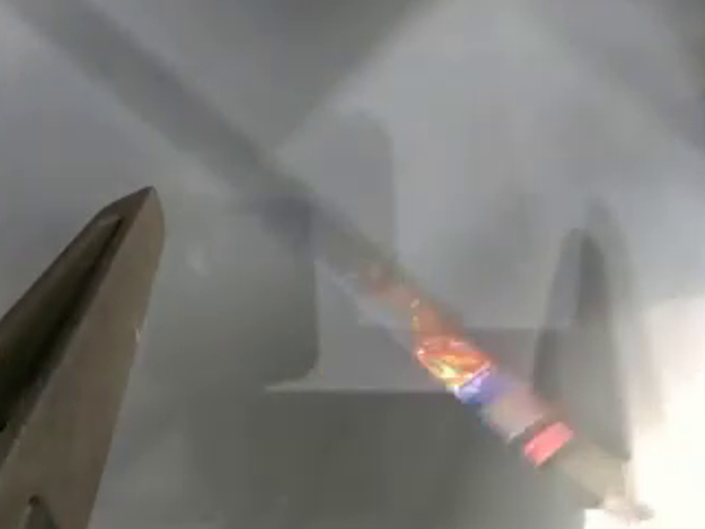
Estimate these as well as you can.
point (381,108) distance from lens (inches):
7.6
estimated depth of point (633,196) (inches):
7.0
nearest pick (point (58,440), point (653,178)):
point (58,440)
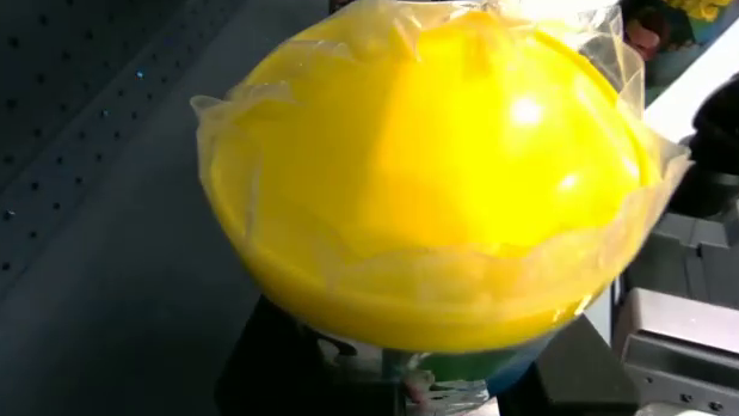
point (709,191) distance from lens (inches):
17.5
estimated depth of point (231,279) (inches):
10.9
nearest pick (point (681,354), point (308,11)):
point (681,354)
